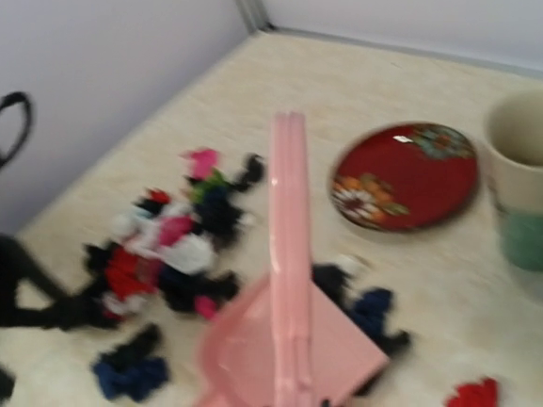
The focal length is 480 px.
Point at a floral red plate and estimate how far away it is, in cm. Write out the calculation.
Pixel: (408, 175)
Endpoints: (329, 193), (477, 161)
Size in the image = sqrt((477 - 329)^2 + (193 - 161)^2) = 151 px
True size: about 15.8 cm
Depth = focal length * true size / size in the image = 480 * 15.8 / 151 = 50.2 cm
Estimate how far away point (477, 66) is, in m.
0.614
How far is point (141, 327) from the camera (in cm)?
49.2
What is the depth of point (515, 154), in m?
0.376
